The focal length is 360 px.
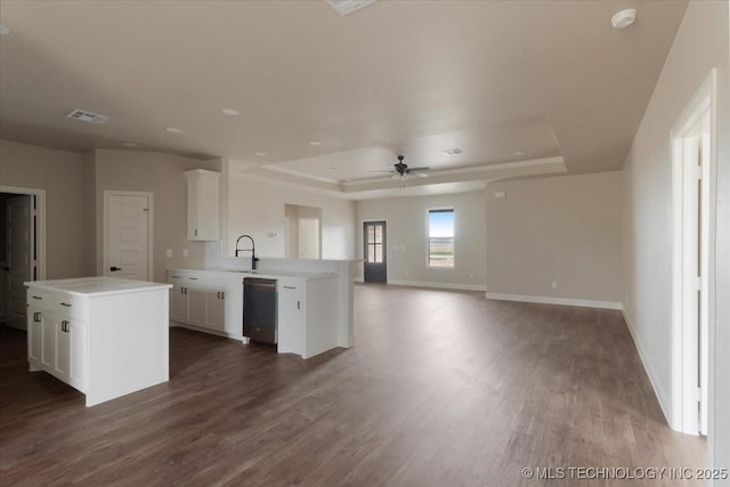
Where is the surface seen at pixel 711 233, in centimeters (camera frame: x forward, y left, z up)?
(171, -163, 5)

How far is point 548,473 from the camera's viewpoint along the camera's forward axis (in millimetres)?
2102

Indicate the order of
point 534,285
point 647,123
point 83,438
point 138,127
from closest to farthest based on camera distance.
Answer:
point 83,438, point 647,123, point 138,127, point 534,285

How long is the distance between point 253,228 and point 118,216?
3126 mm

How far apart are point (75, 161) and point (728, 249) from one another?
739 centimetres

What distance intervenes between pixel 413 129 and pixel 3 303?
700 cm

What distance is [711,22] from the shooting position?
5.58ft

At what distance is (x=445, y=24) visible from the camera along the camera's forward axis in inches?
91.1

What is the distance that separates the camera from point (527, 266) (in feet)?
25.6

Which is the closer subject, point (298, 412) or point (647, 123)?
point (298, 412)

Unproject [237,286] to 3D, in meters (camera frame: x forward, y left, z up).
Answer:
(4.80, 1.68, -0.57)

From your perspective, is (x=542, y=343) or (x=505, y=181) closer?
(x=542, y=343)

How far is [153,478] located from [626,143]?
20.1ft

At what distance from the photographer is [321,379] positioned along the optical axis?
352 cm

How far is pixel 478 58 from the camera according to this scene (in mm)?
2760

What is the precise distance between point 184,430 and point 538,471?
2344 millimetres

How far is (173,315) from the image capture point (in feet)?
18.3

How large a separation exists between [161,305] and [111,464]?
1500 mm

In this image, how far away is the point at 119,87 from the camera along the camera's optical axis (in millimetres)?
3311

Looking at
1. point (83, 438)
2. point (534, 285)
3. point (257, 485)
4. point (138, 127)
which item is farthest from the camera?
point (534, 285)

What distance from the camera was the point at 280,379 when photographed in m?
3.52

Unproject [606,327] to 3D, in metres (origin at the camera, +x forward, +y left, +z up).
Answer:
(5.48, -3.64, -1.27)

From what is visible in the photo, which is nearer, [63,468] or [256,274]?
[63,468]
